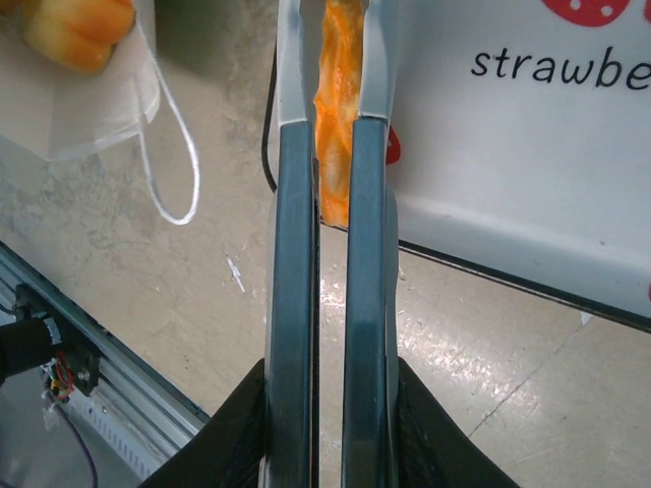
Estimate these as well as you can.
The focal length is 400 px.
Would the spot at pixel column 537, row 251 be farther from the viewpoint than the spot at pixel column 87, row 295? True or false?
False.
Quick one: depth of the spot at pixel column 619, row 329, in cm? Tell me briefly.
Approximately 18.9 centimetres.
The spot at pixel column 459, row 139 and the spot at pixel column 215, row 97: which is further from the camera? Answer in a sentence.
The spot at pixel column 215, row 97 sits farther back.
Which is the closer of the two, the spot at pixel column 614, row 164 or the spot at pixel column 121, row 181? Answer in a sentence.
The nearer one is the spot at pixel column 614, row 164.
Could you tell me how far apart the spot at pixel column 215, row 97 and the spot at pixel column 121, row 181 really are, in cm? Answer in a sentence.
My estimate is 15.3 centimetres.
Determine the distance from the spot at pixel column 614, row 164 to the spot at pixel column 537, row 251. Give it in cm. Tell me briefly.
About 5.1 centimetres apart.
What's the as-the-crow-flies distance from the spot at pixel column 87, row 295 to the spot at pixel column 619, row 329, in cm? Tell me briefly.
Estimated: 50.1 centimetres.
